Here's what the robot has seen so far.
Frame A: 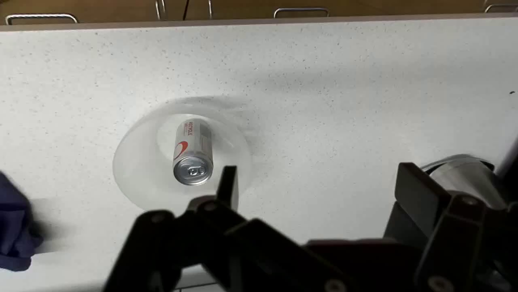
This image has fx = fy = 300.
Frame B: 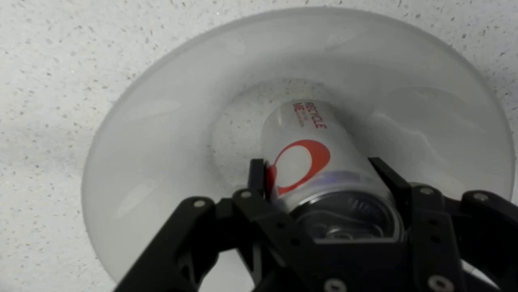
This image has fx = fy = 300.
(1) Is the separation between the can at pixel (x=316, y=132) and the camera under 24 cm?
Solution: Yes
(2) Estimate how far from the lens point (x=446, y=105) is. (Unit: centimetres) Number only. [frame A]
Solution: 56.1
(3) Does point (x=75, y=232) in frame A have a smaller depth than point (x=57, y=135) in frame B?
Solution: No
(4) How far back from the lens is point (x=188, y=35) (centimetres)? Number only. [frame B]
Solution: 18.3
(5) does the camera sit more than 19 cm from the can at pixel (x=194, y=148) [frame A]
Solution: Yes
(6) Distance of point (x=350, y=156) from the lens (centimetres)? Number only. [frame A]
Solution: 59.4
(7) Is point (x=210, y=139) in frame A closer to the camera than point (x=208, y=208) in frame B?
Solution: No
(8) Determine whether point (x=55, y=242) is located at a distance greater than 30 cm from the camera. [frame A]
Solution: Yes
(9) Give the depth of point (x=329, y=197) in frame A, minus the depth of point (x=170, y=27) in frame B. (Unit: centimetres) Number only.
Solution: 47.2
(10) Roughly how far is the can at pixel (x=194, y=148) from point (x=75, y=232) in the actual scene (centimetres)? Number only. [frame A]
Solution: 36.5
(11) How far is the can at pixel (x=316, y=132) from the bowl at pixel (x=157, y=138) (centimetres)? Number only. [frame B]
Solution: 8.2
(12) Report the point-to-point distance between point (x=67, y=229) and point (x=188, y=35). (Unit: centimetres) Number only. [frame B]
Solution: 19.5
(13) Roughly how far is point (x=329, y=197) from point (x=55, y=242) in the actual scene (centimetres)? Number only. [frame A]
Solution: 56.9
